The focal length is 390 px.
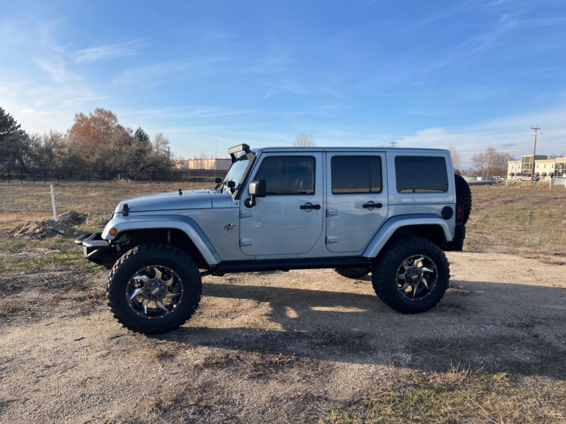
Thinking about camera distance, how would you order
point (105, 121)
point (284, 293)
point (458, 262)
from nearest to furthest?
1. point (284, 293)
2. point (458, 262)
3. point (105, 121)

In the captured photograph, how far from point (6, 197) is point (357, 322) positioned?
83.2 feet

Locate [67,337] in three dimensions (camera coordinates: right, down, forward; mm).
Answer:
(-2278, 1329, 4062)

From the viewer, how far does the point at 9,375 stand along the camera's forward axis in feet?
10.9

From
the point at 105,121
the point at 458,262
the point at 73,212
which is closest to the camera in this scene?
the point at 458,262

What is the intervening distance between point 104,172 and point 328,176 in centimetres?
4887

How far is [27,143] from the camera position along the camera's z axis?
4872 centimetres

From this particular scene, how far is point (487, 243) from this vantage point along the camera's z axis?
9.68 m

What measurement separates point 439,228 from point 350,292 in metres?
1.60

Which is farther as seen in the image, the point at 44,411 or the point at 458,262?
the point at 458,262

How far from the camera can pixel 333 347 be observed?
154 inches

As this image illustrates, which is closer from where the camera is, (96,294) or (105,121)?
(96,294)

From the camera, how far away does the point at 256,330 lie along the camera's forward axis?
432cm

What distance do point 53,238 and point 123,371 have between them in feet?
22.7

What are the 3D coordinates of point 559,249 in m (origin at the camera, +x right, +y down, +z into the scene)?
(6.47, 0.87, 9.00)

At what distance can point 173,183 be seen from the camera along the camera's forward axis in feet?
152

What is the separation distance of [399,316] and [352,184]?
1.73m

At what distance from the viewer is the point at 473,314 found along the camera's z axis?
4832 mm

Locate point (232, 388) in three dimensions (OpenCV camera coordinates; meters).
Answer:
(-0.41, 1.45, 3.15)

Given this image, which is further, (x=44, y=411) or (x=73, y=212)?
(x=73, y=212)

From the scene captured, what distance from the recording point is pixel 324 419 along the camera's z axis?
275cm

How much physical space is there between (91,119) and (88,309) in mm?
72042

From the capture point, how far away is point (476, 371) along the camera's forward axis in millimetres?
3416
